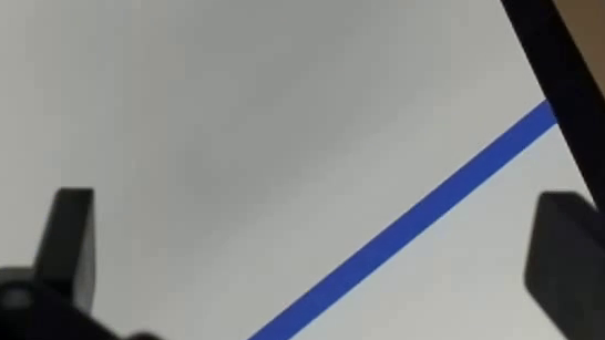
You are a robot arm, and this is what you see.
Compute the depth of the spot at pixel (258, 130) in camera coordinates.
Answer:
It's about 53.9 cm away.
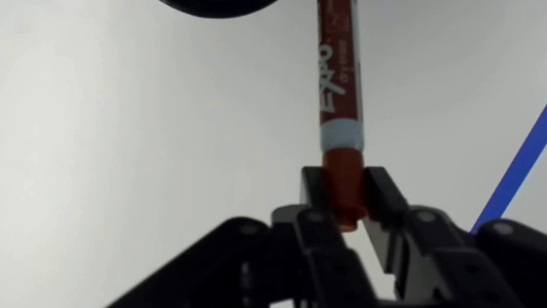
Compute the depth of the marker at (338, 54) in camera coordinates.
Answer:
It's about 18.3 cm away.
